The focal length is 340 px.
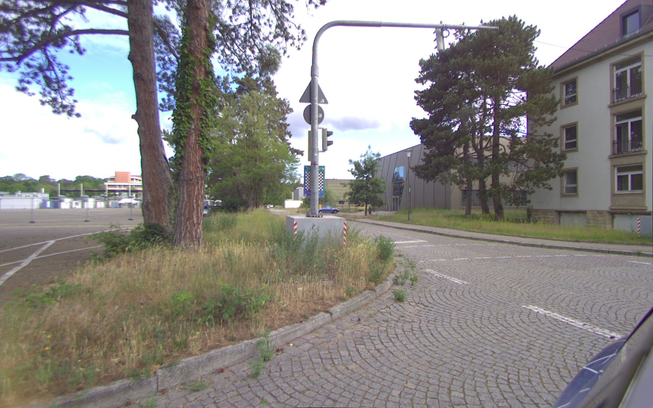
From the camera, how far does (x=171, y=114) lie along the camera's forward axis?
312 inches

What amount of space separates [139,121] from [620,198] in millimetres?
29221

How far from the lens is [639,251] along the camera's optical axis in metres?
11.4

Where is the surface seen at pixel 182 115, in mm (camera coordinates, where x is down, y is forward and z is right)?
(-1883, 7765, -3208)

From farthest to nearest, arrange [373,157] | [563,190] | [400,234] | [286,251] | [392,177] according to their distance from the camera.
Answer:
[392,177]
[373,157]
[563,190]
[400,234]
[286,251]

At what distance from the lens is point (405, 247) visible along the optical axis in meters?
12.0

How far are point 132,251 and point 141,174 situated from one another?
2.06 m

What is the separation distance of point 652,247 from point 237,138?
36.2 metres

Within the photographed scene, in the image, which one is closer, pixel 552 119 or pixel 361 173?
pixel 552 119

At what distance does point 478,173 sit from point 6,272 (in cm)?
2498

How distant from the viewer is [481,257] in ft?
30.6

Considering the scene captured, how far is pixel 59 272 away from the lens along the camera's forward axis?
6579 millimetres

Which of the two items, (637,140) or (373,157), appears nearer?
(637,140)

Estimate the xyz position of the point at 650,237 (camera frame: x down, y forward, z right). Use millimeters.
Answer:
(1361, 12896, 12536)

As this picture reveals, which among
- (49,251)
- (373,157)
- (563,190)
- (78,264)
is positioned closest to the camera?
(78,264)

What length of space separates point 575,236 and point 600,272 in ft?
27.6

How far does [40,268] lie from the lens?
692cm

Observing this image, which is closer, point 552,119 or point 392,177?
point 552,119

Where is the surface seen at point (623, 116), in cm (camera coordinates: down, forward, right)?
(-573, 2409, 2151)

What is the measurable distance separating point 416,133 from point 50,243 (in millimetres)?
29226

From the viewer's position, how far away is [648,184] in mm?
21622

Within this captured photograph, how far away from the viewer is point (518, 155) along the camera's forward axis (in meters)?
24.4

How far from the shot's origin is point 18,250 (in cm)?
902
